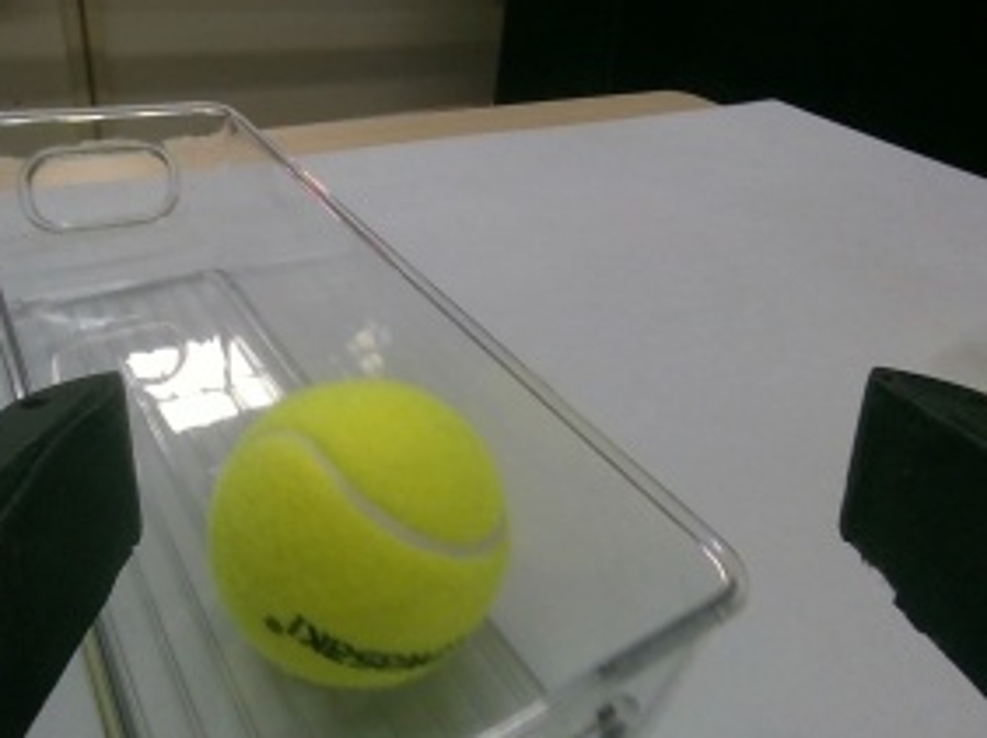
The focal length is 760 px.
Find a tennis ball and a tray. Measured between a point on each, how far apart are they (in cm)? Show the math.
Tennis ball: pixel (358, 547), depth ≈ 14.2 cm
Tray: pixel (180, 264), depth ≈ 33.0 cm
Difference in the image plane ≈ 11.8 cm
Depth difference = 33.0 - 14.2 = 18.8 cm
Straight-line distance = √(difference in the image plane² + depth difference²) = √(11.8² + 18.8²) = 22.2 cm
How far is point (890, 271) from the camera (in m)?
0.412
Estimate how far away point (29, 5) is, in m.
1.278
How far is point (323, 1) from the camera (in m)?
1.596
